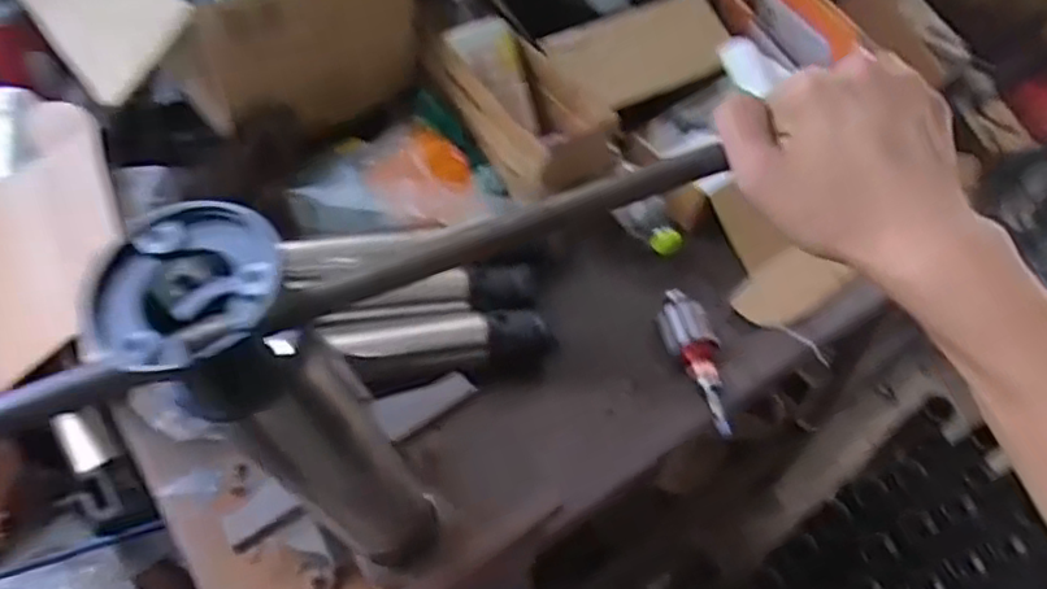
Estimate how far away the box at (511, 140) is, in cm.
95.2
